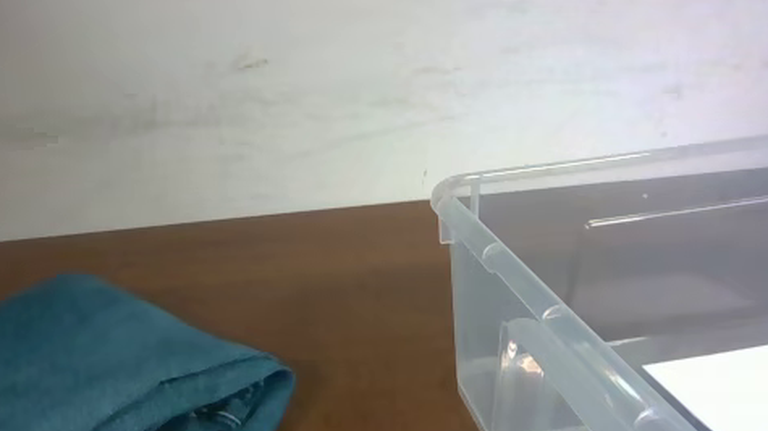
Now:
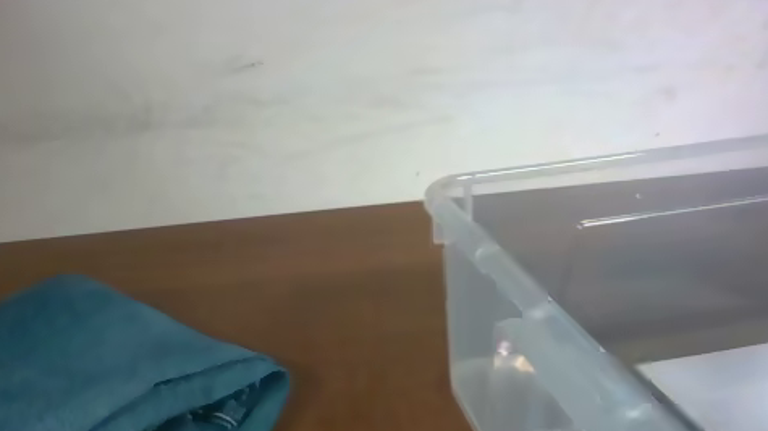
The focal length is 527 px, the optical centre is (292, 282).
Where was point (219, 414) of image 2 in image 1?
[223, 412]
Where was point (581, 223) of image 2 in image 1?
[588, 223]
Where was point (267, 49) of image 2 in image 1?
[272, 48]
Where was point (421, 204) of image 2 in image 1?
[427, 203]
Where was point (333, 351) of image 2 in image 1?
[338, 350]
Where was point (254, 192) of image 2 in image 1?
[259, 192]
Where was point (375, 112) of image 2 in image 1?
[380, 111]
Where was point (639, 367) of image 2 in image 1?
[646, 368]
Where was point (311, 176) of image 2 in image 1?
[315, 176]
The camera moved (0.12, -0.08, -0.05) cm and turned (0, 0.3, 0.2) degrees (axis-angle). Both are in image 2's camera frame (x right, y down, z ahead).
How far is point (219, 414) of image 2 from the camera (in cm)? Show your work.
Match in image 1: (223, 412)
Lens distortion: small
Corrected for the turn = (223, 412) rotated by (0, -0.3, -0.2) degrees = (221, 412)
Parallax in x = 221 - 219 = 2 px, too small to triangulate
Estimated depth ~ 30.4 cm
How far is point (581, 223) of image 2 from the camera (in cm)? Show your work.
Match in image 1: (588, 223)
Lens distortion: small
Corrected for the turn = (588, 223) rotated by (0, -0.3, -0.2) degrees = (584, 222)
Parallax in x = 584 - 581 = 3 px, too small to triangulate
Estimated depth ~ 32.5 cm
